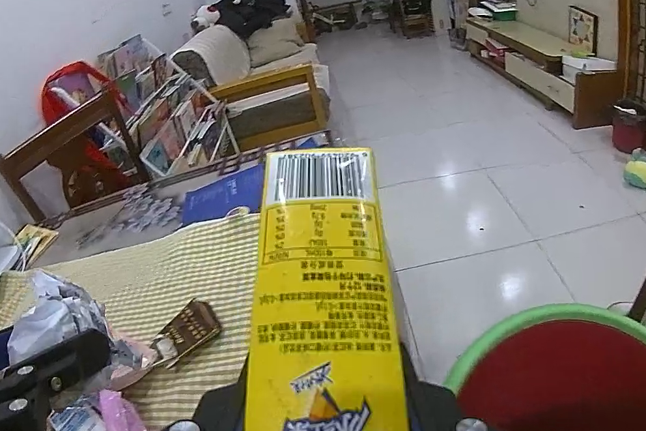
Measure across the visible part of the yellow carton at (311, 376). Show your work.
Real size ≈ 3.6 cm
Endpoints: (247, 378), (402, 374)
Apparent size = √((402 − 247)² + (378 − 374)²) = 155 px
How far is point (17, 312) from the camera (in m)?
0.553
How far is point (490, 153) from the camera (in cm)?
197.5
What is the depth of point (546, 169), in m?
1.772
